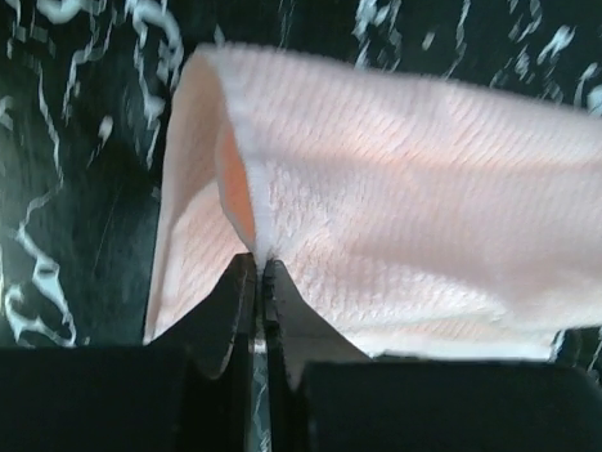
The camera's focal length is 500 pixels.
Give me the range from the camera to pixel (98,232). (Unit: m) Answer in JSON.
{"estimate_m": 0.209}
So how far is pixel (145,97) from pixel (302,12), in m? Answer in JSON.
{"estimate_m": 0.078}
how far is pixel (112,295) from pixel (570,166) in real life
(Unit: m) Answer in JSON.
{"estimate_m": 0.225}
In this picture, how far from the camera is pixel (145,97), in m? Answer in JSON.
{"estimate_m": 0.201}
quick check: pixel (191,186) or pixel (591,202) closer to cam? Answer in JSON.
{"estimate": "pixel (191,186)"}
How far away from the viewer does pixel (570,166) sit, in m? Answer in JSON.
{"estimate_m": 0.250}
